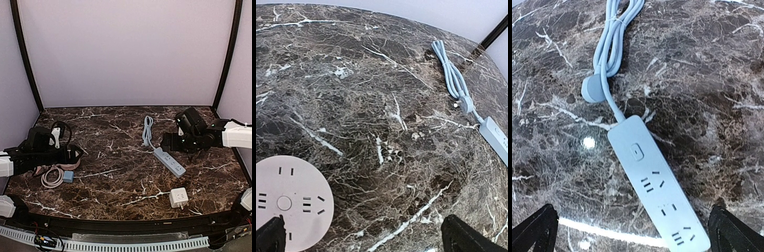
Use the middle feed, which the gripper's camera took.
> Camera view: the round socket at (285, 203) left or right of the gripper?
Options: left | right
left
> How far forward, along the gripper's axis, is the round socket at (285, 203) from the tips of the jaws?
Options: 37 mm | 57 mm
57 mm
